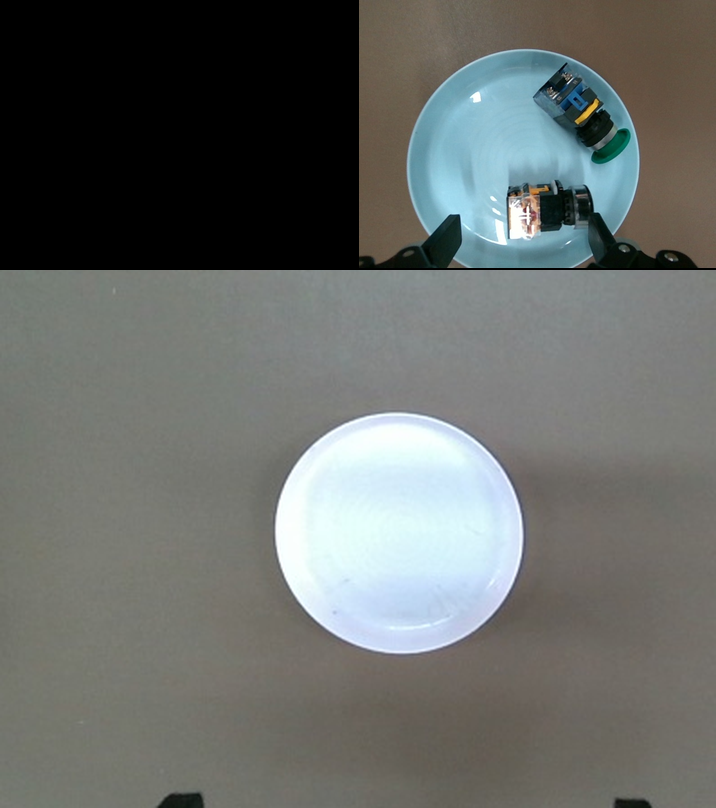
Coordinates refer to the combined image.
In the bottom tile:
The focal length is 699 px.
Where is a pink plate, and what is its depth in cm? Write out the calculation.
Location: (400, 533)
Edges: (276, 533), (525, 533)
Span in pixels = 525 − 276 = 249 px
Physical span ≈ 18.6 cm
Depth = focal length × physical span ÷ span in pixels = 699 × 18.6 ÷ 249 = 52.2 cm
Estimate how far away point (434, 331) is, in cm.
49.8
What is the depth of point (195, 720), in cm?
58.3
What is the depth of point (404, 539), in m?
0.53
